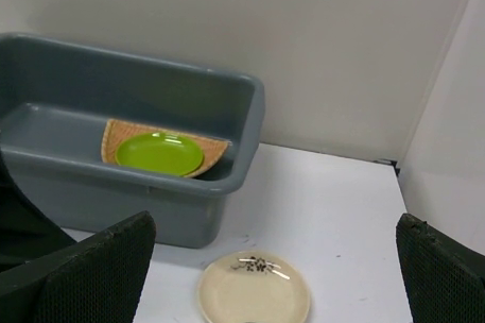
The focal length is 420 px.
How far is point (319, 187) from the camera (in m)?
0.800
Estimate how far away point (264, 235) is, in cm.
66.7
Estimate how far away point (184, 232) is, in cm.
58.8
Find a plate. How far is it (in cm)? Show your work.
Location: (254, 298)
Edge pixels: (198, 297), (309, 297)
Span in pixels = 309 - 198 = 111 px
Actual span: about 14.9 cm
Distance = focal length * actual span / span in pixels = 420 * 14.9 / 111 = 56.4 cm
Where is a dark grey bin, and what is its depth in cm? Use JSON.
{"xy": [51, 94], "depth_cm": 82.8}
